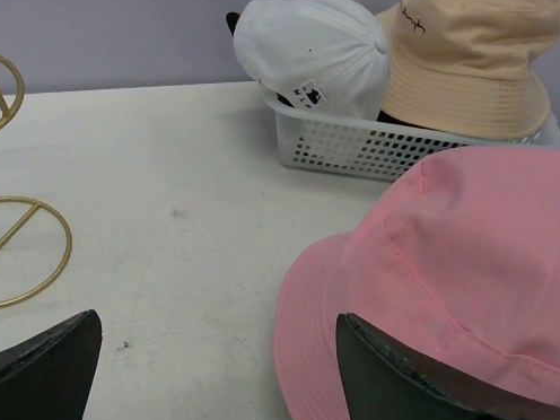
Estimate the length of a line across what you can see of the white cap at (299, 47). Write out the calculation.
True span ≈ 16.3 cm
Edges: (235, 35), (389, 65)
Span in the image = sqrt((389 - 235)^2 + (65 - 35)^2) = 157 px
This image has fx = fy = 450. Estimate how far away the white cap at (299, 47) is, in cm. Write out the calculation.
Depth = focal length * true span / span in the image = 450 * 16.3 / 157 = 46.7 cm
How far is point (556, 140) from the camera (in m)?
0.50
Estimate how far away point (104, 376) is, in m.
0.38
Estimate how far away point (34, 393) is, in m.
0.10
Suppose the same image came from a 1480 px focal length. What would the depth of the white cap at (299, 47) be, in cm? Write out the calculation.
Depth = focal length * true span / span in the image = 1480 * 16.3 / 157 = 153.7 cm
